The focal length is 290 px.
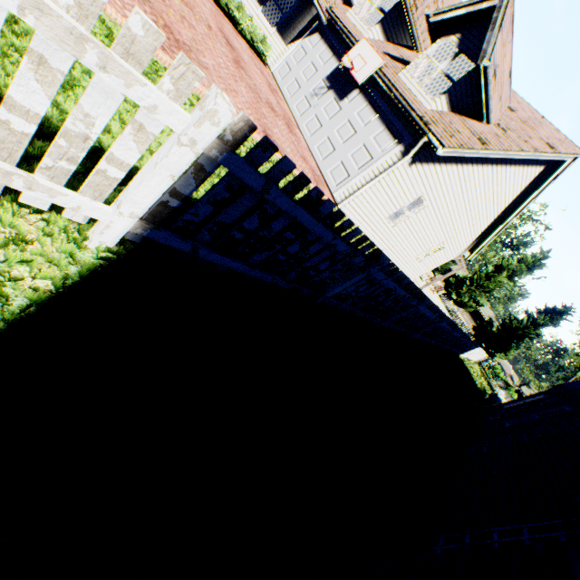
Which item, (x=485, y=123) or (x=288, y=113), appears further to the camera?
(x=288, y=113)

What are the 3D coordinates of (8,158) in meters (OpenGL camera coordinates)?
(-1.41, 0.66, -1.45)

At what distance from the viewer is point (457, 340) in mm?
12086

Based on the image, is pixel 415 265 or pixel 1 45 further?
pixel 415 265

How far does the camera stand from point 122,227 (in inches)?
75.6

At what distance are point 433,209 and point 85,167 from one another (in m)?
12.5

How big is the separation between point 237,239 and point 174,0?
853 centimetres

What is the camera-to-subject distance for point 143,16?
1.16 metres

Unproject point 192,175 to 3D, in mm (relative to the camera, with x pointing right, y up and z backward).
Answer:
(-617, 726, -1837)

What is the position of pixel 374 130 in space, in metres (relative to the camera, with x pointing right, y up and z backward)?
(2.98, 5.60, -10.20)

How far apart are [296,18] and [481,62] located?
9456mm

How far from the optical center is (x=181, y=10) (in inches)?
285

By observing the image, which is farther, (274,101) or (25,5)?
(274,101)

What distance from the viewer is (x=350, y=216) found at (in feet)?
35.2

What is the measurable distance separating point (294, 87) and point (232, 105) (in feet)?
47.0

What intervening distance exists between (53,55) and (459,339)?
45.3ft

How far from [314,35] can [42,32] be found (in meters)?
16.2

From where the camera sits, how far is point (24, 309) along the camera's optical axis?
4.77ft

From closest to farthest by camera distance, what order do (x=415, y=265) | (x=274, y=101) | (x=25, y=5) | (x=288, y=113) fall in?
(x=25, y=5)
(x=274, y=101)
(x=288, y=113)
(x=415, y=265)

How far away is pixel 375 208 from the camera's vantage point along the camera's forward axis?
1079 cm

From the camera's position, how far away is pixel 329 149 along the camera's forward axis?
11.2 metres

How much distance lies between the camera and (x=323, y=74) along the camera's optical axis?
12.3 m

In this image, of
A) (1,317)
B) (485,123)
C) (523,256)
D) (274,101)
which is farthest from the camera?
(523,256)
